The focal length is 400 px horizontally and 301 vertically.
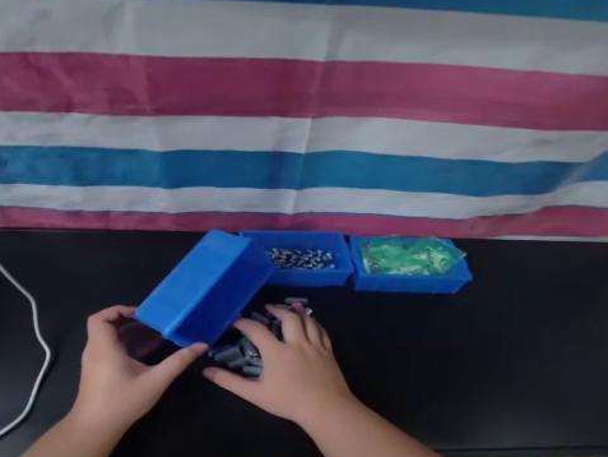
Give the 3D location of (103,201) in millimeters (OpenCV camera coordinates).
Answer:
(-277, -48, 530)

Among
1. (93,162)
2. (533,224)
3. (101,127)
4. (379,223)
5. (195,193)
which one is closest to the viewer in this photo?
(101,127)

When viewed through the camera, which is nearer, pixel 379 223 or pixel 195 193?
pixel 195 193

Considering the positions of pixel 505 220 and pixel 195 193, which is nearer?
pixel 195 193

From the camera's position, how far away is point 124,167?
1.587 feet

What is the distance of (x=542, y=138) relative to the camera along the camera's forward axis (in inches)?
20.67

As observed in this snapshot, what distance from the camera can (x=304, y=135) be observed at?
482 mm

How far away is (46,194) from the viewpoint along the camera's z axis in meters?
0.508

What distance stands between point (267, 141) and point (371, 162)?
0.142m

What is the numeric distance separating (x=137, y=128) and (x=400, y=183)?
0.345m

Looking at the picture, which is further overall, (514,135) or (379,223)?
(379,223)

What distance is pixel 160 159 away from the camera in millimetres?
480

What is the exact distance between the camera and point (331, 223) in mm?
628

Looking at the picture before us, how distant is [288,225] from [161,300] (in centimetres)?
29.1

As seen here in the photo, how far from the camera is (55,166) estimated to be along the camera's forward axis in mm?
474

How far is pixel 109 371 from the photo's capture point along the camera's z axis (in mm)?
317

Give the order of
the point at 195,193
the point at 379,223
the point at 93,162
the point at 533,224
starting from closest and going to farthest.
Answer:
the point at 93,162 → the point at 195,193 → the point at 379,223 → the point at 533,224

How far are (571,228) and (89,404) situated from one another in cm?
79.6

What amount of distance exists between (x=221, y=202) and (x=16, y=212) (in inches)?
12.02

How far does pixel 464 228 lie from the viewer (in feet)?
2.290

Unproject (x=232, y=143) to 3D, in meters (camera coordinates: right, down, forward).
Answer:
(-0.085, -0.129, 0.469)

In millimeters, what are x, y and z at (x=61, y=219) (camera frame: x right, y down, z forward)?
(-361, -19, 563)

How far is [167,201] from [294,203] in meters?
0.178
